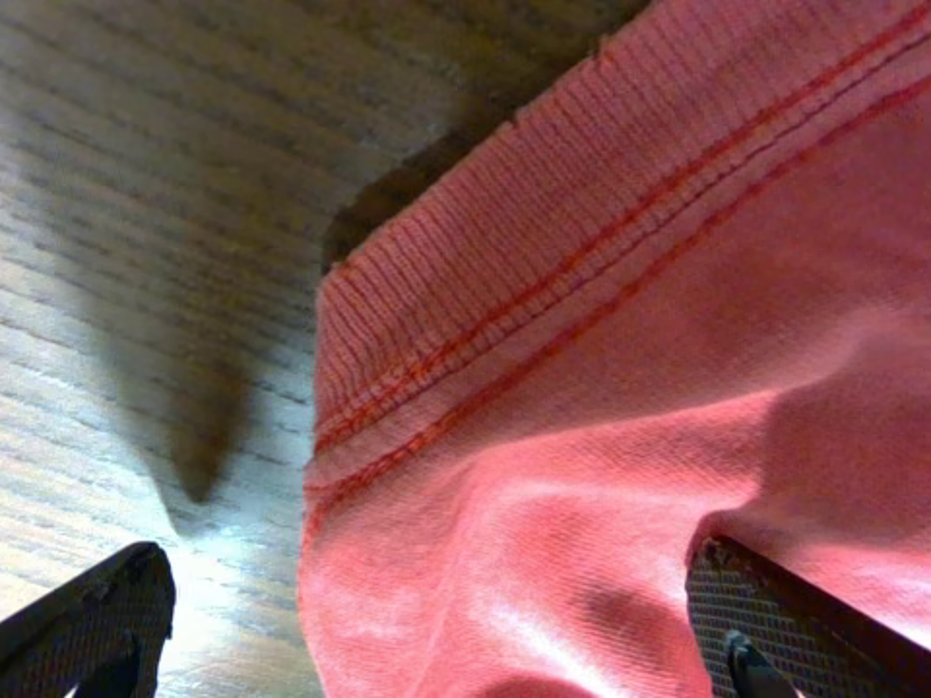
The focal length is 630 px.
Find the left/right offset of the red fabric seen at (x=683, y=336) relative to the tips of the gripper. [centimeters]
3.0 centimeters right
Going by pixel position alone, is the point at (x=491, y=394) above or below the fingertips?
above
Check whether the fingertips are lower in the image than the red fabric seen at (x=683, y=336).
yes
